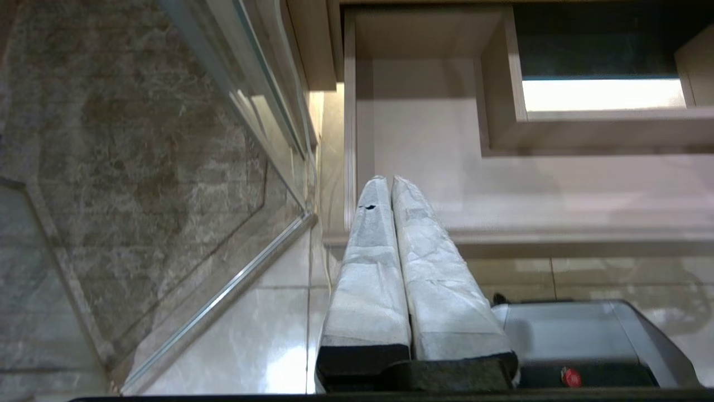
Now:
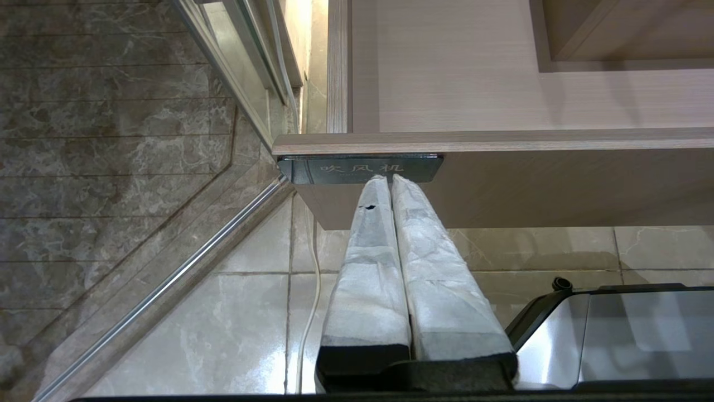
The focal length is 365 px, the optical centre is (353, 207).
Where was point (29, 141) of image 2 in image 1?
[110, 186]
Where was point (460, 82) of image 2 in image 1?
[429, 164]
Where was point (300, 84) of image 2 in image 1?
[315, 142]
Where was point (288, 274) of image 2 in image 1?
[307, 288]
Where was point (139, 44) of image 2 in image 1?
[190, 108]
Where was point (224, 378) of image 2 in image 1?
[262, 365]
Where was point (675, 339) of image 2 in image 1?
[561, 334]
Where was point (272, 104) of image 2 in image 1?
[295, 159]
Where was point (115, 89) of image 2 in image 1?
[173, 144]
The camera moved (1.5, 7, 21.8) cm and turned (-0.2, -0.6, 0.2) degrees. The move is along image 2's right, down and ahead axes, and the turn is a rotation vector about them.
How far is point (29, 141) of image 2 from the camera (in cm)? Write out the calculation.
Match in image 1: (110, 186)
Lens distortion: small
Without the rotation = (110, 186) rotated by (0.2, 0.6, -0.2) degrees = (115, 186)
Disparity in x = 115 - 29 = 86 px
Pixels from centre = 115 - 353 = -238 px
Depth = (focal length * move right - pixels from centre * move ahead) / disparity = (365 * 1.5 - (-238) * 21.8) / 86 = (547.5 - (-5188.4)) / 86 = 5735.9 / 86 = 66.7 cm
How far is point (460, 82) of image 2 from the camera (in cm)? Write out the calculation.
Match in image 1: (429, 164)
Lens distortion: small
Without the rotation = (429, 164) rotated by (0.2, 0.6, -0.2) degrees = (433, 162)
Disparity in y = 162 - 82 = 80 px
Pixels from centre = 162 - 207 = -45 px
Depth = (focal length * move down - pixels from centre * move ahead) / disparity = (365 * 7 - (-45) * 21.8) / 80 = (2555 - (-981)) / 80 = 3536 / 80 = 44.2 cm
